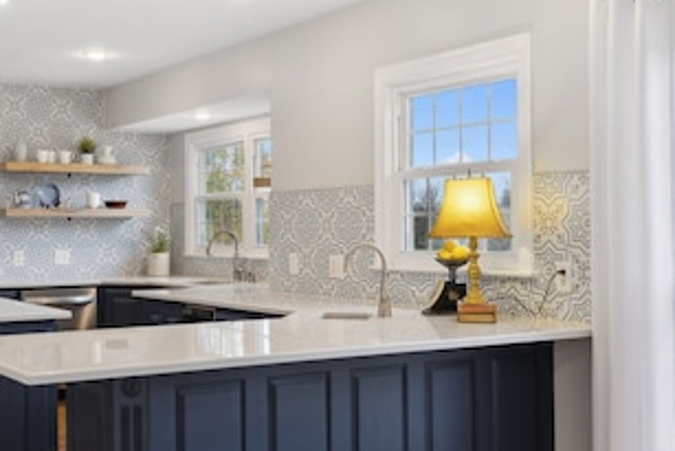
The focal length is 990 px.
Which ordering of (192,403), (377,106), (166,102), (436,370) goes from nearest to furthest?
(192,403)
(436,370)
(377,106)
(166,102)

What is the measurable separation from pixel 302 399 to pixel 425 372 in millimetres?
538

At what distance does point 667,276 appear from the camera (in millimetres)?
3542

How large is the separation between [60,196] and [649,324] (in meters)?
5.16

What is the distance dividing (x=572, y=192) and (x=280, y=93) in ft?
7.12

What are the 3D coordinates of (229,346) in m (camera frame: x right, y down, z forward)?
(-0.34, 0.38, 3.12)

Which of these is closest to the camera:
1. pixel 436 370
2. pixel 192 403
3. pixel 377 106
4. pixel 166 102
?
pixel 192 403

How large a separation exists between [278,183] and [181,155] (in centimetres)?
246

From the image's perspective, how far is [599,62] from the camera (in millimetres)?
3682

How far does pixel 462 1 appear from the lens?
4389 mm

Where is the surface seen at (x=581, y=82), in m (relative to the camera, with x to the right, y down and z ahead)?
(0.92, -0.54, 3.88)

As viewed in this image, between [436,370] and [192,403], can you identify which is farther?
[436,370]

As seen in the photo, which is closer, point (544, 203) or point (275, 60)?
point (544, 203)

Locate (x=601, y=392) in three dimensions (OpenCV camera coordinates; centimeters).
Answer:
(94, 60, 367)

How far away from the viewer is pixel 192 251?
303 inches

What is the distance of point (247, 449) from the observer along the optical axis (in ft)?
10.2

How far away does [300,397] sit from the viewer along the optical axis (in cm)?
325

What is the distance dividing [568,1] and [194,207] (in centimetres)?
436

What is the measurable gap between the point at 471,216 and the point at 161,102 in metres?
3.54

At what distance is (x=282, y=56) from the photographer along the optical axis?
5577 millimetres

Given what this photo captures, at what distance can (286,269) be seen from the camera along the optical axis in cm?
558

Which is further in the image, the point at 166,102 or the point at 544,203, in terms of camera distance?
the point at 166,102

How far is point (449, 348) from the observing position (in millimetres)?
3539
